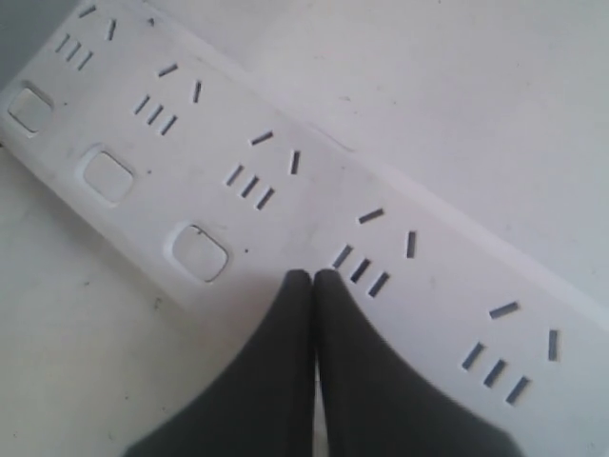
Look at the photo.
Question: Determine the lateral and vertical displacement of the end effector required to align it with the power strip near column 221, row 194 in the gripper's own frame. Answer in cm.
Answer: Move 2.5 centimetres left and 2.4 centimetres up.

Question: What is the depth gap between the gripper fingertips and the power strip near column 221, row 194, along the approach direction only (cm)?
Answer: 4.0 centimetres from the fingertips.

